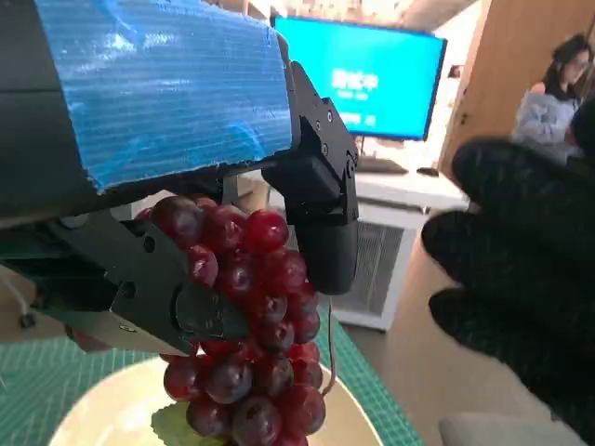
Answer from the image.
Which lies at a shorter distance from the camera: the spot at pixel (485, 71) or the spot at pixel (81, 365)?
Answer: The spot at pixel (81, 365).
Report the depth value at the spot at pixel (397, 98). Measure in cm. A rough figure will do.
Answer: 122 cm.
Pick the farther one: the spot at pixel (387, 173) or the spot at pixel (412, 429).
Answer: The spot at pixel (387, 173).
